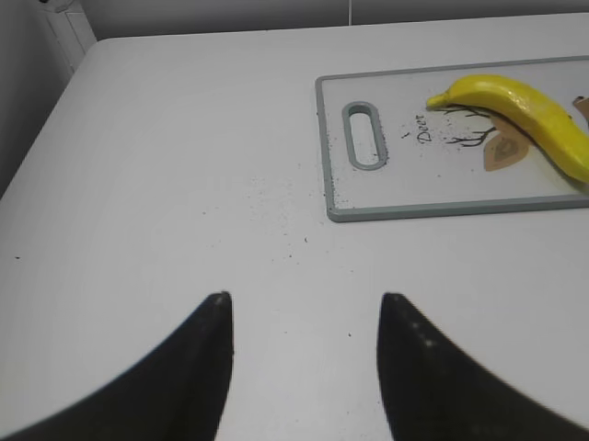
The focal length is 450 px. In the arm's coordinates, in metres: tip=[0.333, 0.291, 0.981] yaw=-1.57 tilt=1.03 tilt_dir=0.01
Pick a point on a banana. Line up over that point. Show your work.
Banana: at (547, 123)
Where the gripper would land: below the image
Gap right in the image ≈ 0.234 m
Gap up in the image ≈ 0.294 m
Image right, in the arm's axes = (cos(yaw), sin(yaw)) = (cos(-1.57), sin(-1.57)) = (0.001, -1.000)
Image up, in the arm's axes = (-sin(yaw), cos(yaw)) = (1.000, 0.001)
Move = gap right * image right + gap up * image up = 0.234 * (0.001, -1.000) + 0.294 * (1.000, 0.001) = (0.294, -0.234) m
Target = tip + move = (0.333, 0.291) + (0.294, -0.234) = (0.627, 0.057) m
Distance to move = sqrt(0.294^2 + (-0.234)^2) = 0.376 m
Already lined up (within 0.02 m)? 0.376 >= 0.02, so no
